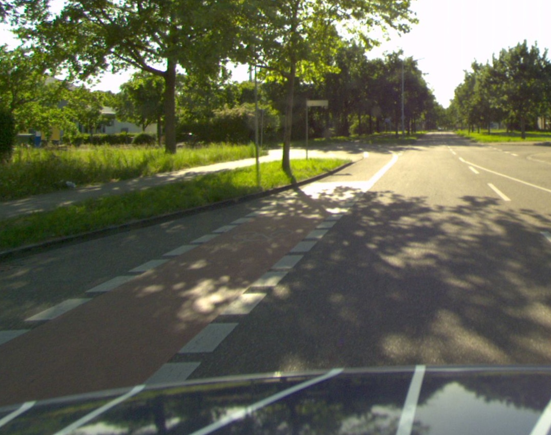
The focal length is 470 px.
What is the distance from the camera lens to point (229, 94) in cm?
5401

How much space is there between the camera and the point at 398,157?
25302 mm

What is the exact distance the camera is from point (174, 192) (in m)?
13.4

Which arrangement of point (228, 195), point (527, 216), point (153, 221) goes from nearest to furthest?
point (527, 216) < point (153, 221) < point (228, 195)

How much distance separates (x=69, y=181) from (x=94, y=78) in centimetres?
1177

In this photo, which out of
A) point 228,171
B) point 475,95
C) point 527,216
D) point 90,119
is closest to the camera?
point 527,216

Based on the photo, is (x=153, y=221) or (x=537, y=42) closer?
(x=153, y=221)

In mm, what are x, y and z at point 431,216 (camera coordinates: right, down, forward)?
(2915, 46, 8528)

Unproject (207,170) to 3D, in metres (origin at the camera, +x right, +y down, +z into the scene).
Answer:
(-2.31, -1.84, 19.55)

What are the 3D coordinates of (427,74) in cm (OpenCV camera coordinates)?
(2278, -2131, 6622)

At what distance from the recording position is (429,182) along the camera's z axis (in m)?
13.2

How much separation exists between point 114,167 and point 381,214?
12090 millimetres

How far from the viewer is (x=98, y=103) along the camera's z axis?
192 feet

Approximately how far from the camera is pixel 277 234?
840cm

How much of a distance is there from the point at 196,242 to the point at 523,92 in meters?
42.2

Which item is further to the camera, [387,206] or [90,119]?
[90,119]

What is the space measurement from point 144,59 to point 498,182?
18.0 metres

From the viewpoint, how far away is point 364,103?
178 feet

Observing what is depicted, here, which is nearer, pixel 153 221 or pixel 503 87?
pixel 153 221

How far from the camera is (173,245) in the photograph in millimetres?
8455

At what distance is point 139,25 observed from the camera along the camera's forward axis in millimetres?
20475

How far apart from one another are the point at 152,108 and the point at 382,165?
2848 cm

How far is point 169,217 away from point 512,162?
1572cm
